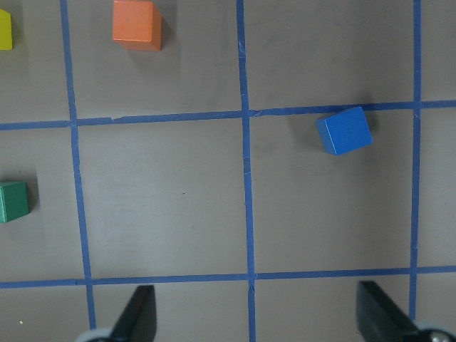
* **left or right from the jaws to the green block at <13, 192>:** left
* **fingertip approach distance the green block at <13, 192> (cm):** 29.7
